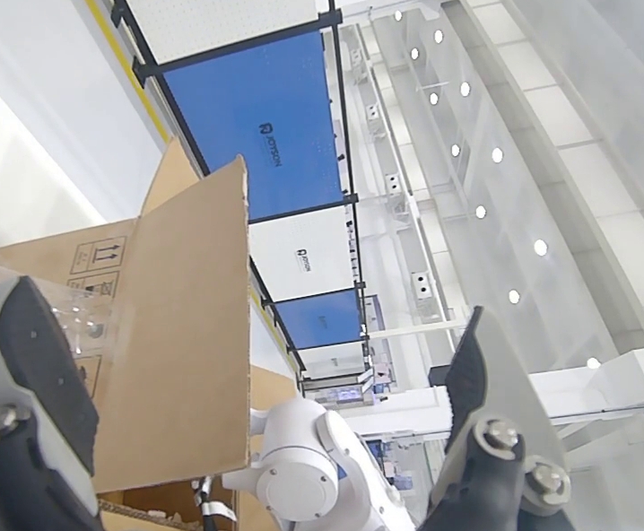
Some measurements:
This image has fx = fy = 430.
<question>which is nearer, the spot at pixel <257, 330> or the spot at pixel <501, 150>
A. the spot at pixel <501, 150>
B. the spot at pixel <257, 330></question>
<answer>B</answer>
<question>How far off is the spot at pixel <225, 8> from whoever took this picture?
A. 2.2 meters
B. 1.2 meters
C. 0.6 meters</question>
<answer>A</answer>
<question>depth of the spot at pixel <297, 349>
A. 5.4 meters
B. 3.2 meters</question>
<answer>A</answer>
<question>How much larger is the depth of the spot at pixel <100, 85> than that of the spot at pixel <479, 476>?
A. 1.1 meters
B. 3.0 meters
C. 1.8 meters
D. 4.9 meters</question>
<answer>C</answer>
<question>If you measured straight from the spot at pixel <501, 150> to the spot at pixel <297, 349> with a ruler, what would you get?
A. 17.0 meters
B. 3.9 meters
C. 8.2 meters</question>
<answer>B</answer>
<question>dist the spot at pixel <239, 304> to the spot at pixel <479, 476>?
A. 0.1 meters
B. 0.2 meters</question>
<answer>B</answer>
<question>What is the Euclidean distance between the spot at pixel <257, 330> and the spot at pixel <100, 85>?
A. 1.3 meters
B. 2.8 meters</question>
<answer>B</answer>
